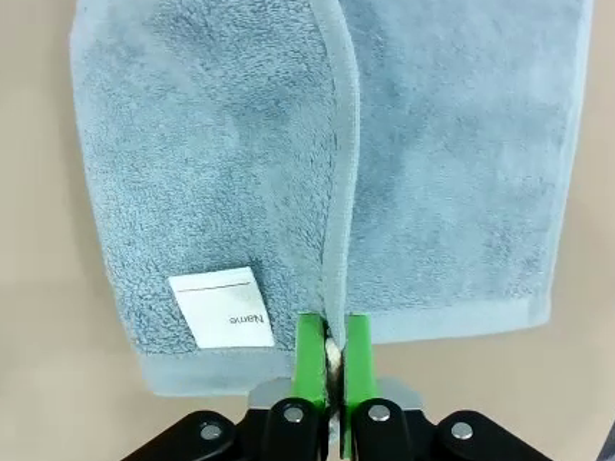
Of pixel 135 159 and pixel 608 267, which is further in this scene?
pixel 608 267

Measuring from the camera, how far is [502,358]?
269 mm

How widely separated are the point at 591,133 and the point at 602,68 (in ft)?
0.111

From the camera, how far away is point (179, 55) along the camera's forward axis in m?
0.168

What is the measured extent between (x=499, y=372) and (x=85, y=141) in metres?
0.241

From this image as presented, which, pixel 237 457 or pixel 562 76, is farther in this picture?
pixel 562 76

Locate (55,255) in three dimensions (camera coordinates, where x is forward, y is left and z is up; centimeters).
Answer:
(21.1, 11.1, -1.1)

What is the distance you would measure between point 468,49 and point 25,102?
0.613ft

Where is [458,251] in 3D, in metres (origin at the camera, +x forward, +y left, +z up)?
(0.239, -0.071, -0.010)

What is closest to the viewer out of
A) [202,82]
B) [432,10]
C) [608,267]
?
[202,82]

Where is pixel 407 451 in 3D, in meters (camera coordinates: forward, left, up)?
(0.091, -0.019, -0.042)

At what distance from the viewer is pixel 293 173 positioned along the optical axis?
0.188m

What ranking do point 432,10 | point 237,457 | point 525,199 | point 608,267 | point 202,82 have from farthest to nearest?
point 608,267 > point 525,199 > point 432,10 > point 202,82 > point 237,457

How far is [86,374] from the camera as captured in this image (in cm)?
23.4

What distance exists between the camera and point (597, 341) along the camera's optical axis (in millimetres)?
280

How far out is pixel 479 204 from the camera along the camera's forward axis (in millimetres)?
232

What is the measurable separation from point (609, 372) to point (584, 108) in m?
0.181

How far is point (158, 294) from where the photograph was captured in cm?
21.1

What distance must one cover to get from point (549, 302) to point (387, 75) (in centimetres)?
15.4

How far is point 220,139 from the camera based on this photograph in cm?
18.6

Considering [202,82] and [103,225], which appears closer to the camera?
[202,82]

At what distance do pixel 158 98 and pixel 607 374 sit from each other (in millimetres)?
310

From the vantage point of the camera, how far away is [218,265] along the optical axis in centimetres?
20.8
